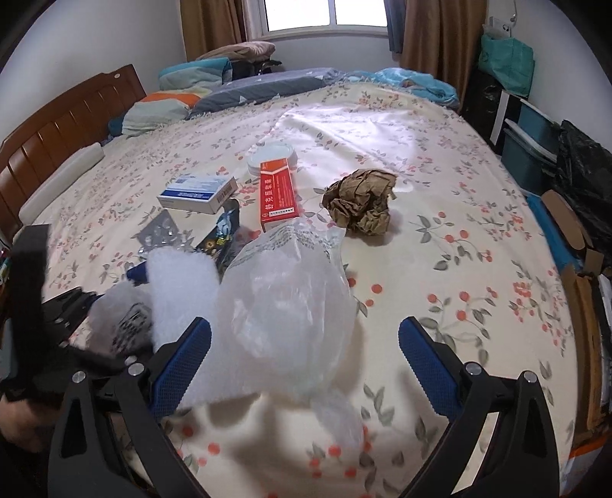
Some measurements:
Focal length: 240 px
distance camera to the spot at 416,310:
18.7 cm
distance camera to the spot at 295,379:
10.7 cm
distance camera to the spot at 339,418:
13.8 cm
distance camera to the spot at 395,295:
19.8 cm
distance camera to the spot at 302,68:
154.7 cm
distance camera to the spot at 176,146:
58.3 cm
